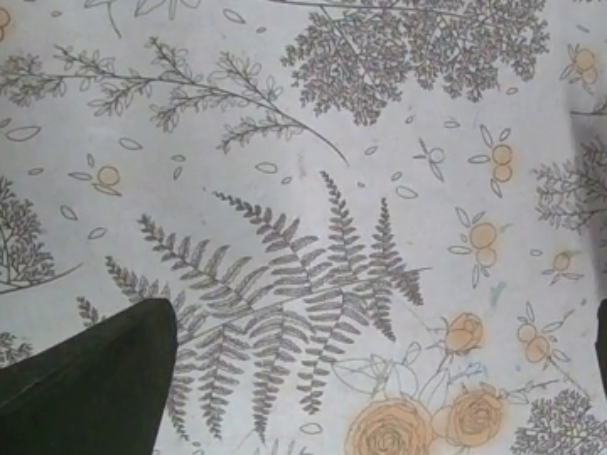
Point 496,118 closer than 50 cm to the lens?
(A) Yes
(B) No
A
Quick one: depth of point 184,100?
(A) 16 cm
(B) 28 cm
(C) 50 cm
B
Need to know how much deeper point 285,317 is than point 145,447.
(A) 29 cm
(B) 9 cm
(C) 16 cm
(D) 5 cm
C
What's the camera's distance to point 363,149?
(A) 30 cm
(B) 15 cm
A
Need depth of point 182,172 from the camera.
(A) 8 cm
(B) 4 cm
(C) 28 cm
(D) 15 cm
C
What's the camera depth reading for point 528,253?
(A) 32 cm
(B) 14 cm
(C) 10 cm
(D) 21 cm
A
For the log: distance between point 182,172 and point 496,118?
(A) 49 cm
(B) 14 cm
(C) 21 cm
(D) 32 cm
B
